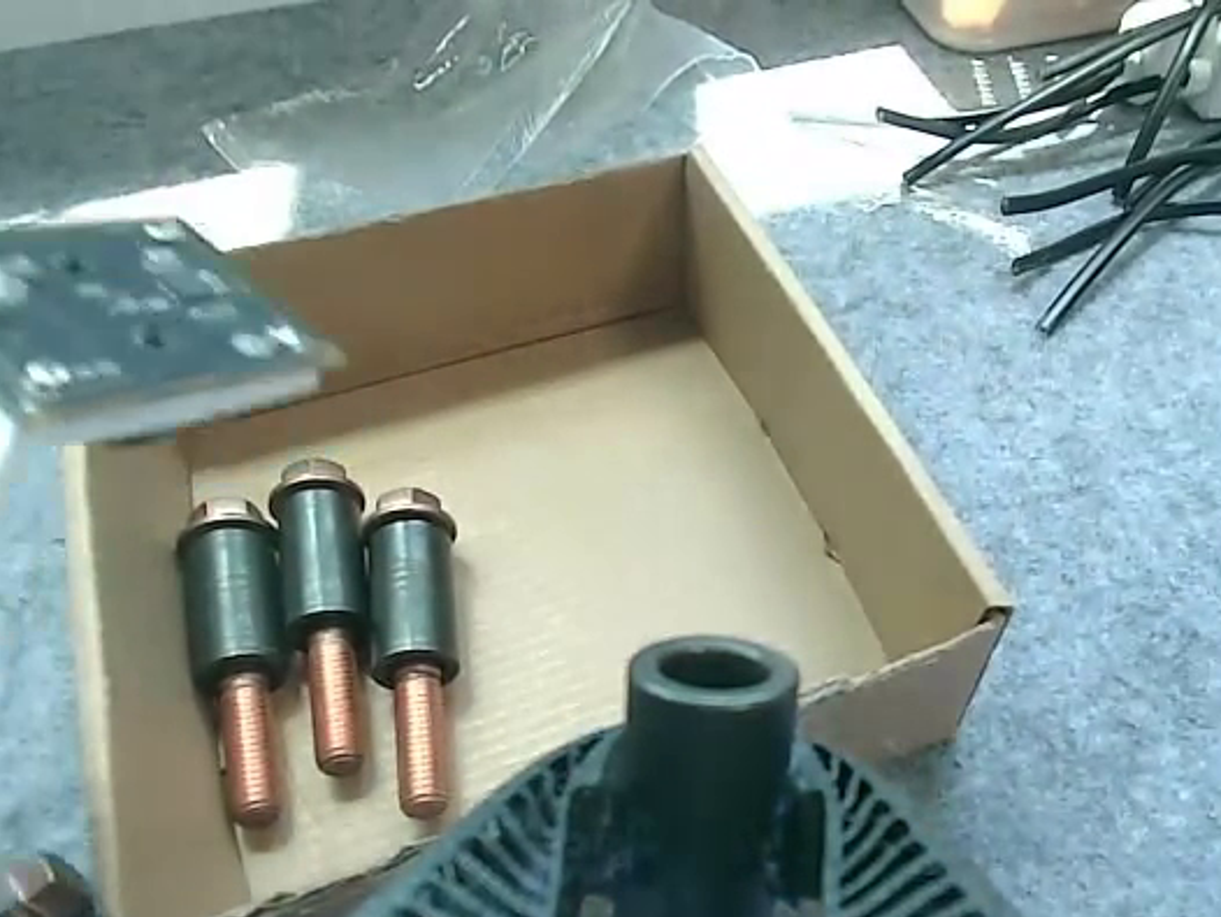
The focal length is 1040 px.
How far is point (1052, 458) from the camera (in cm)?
27.9
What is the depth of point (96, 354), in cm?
11.3
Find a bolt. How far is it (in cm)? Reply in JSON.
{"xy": [412, 532], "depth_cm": 23.1}
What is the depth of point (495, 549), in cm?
25.1
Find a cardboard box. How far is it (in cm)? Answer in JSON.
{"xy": [590, 360], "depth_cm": 29.0}
